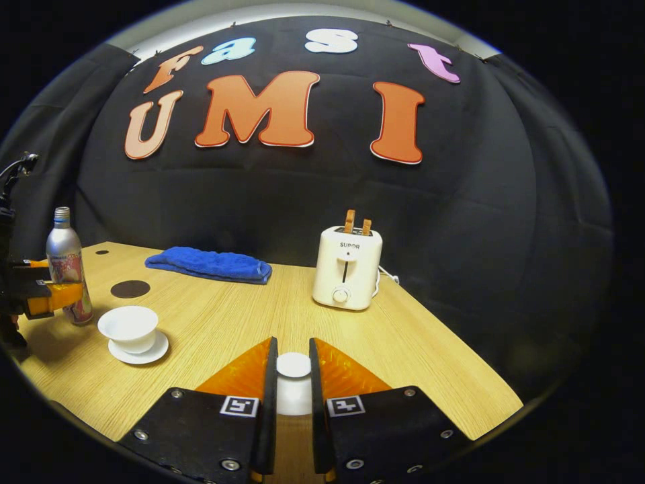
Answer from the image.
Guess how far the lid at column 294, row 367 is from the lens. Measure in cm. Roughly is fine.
11 centimeters
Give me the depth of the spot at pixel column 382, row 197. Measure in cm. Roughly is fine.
57 centimeters
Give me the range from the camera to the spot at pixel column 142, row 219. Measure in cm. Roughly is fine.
55 centimeters
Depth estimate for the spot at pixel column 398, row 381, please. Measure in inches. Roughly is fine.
8 inches
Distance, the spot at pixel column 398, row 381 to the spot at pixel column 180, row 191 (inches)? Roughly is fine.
29 inches
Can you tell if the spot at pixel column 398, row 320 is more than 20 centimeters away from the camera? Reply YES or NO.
YES
